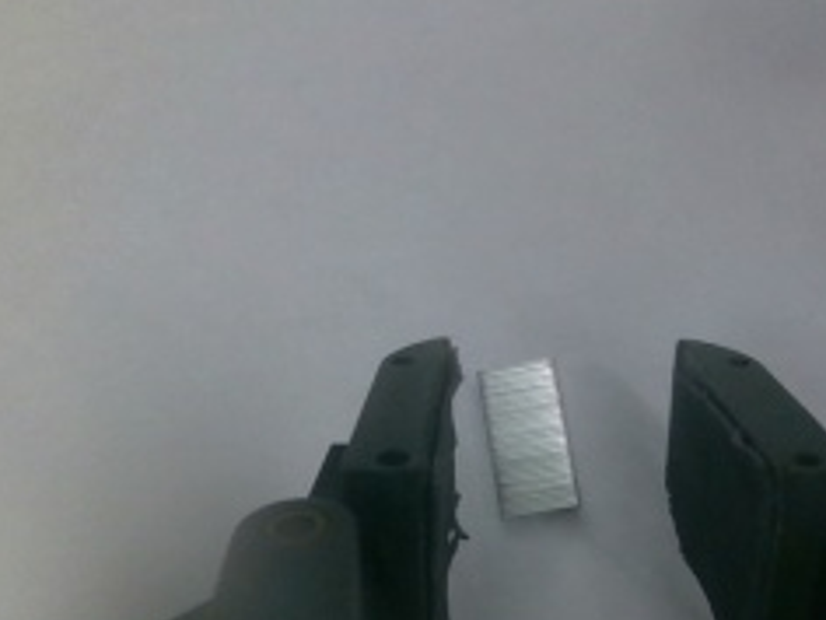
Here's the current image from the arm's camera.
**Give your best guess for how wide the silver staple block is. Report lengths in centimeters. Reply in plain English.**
The silver staple block has a width of 1.2cm.

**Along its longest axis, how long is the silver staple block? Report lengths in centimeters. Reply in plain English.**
In real life, the silver staple block is about 2.3cm long.

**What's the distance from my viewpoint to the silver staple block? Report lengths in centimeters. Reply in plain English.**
The silver staple block lies at roughly 12.6cm from the camera.

